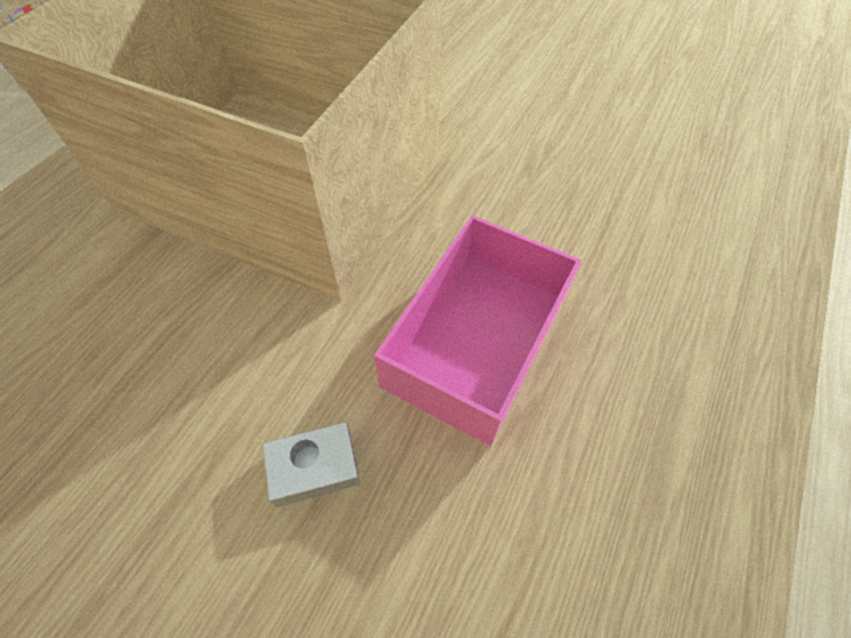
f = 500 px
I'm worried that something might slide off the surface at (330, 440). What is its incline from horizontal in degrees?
0 degrees

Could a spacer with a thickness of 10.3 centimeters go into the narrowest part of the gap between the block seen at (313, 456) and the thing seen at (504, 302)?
no

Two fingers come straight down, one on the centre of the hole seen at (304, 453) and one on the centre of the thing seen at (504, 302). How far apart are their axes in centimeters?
19.2 centimeters

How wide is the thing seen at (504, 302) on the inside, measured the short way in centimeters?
10.6 centimeters

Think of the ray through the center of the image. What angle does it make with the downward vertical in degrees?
32 degrees

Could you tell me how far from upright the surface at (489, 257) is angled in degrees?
1 degree

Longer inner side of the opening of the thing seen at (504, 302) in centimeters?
17.1 centimeters

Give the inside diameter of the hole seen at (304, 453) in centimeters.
2.4 centimeters

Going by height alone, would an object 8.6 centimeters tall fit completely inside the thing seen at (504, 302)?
no

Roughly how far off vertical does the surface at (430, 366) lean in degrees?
90 degrees

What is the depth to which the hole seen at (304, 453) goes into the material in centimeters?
1.9 centimeters

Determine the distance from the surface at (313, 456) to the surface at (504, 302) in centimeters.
23.7 centimeters

